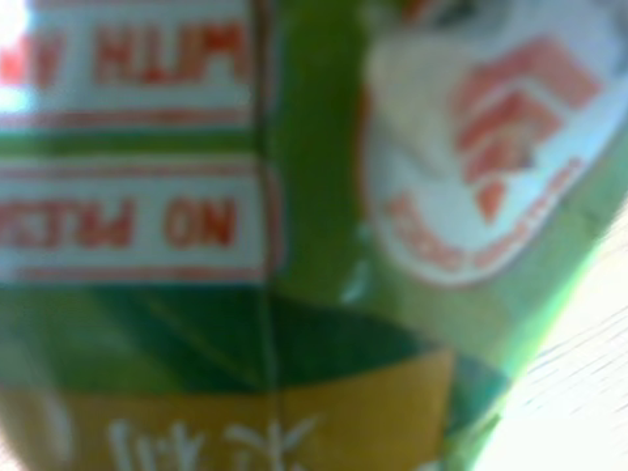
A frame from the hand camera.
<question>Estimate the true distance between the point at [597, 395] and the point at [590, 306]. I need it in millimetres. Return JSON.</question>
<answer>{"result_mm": 78}</answer>
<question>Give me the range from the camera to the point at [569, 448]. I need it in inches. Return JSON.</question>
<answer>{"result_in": 14.5}</answer>
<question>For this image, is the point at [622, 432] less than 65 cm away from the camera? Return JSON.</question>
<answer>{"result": true}</answer>
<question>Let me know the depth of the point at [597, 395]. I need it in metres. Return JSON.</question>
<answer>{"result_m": 0.369}</answer>
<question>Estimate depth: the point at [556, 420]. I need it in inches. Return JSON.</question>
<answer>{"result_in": 14.6}</answer>
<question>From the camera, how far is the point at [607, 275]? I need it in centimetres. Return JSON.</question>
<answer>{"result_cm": 37.0}</answer>
